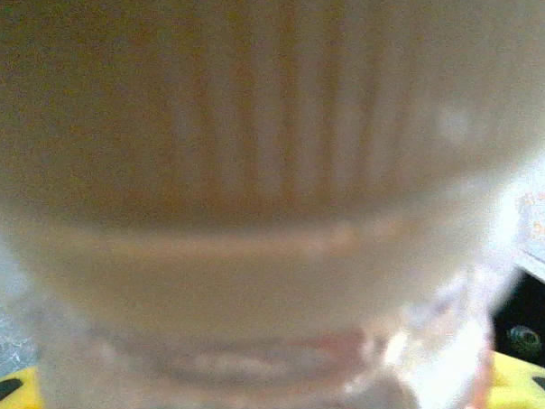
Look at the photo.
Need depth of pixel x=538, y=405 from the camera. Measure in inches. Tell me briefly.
The depth is 2.1 inches.

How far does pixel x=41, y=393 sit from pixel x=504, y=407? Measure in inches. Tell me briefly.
It comes to 3.1 inches.

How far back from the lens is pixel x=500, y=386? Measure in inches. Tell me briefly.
It's 2.4 inches away.

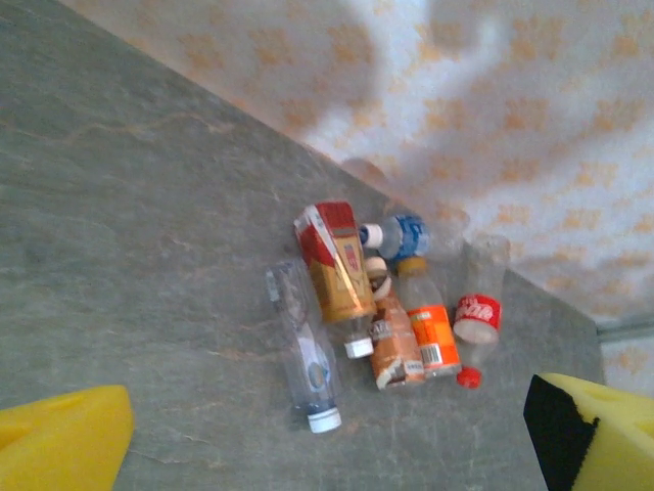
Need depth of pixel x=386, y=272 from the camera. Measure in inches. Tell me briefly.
The depth is 20.7 inches.

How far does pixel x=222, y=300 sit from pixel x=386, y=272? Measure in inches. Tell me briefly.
It comes to 8.5 inches.

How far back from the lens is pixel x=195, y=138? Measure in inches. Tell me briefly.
It's 19.3 inches away.

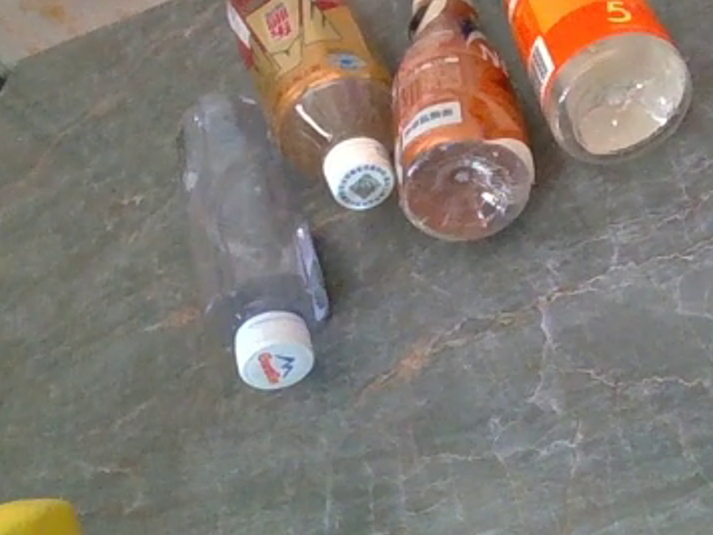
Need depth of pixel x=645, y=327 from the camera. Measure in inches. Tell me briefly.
The depth is 11.0 inches.

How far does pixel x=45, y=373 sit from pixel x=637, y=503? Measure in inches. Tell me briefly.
It comes to 14.5 inches.

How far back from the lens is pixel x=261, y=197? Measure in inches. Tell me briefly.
It's 15.4 inches away.

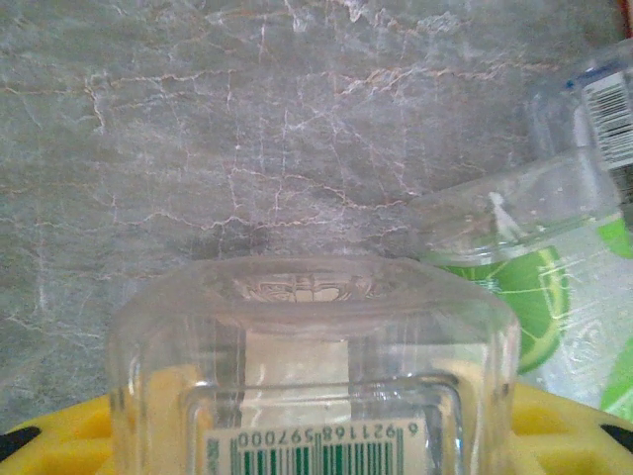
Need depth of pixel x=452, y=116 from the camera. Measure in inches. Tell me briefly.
The depth is 6.7 inches.

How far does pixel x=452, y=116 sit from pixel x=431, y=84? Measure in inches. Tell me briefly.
It comes to 0.7 inches.

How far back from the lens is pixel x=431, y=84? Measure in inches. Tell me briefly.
It's 6.7 inches away.

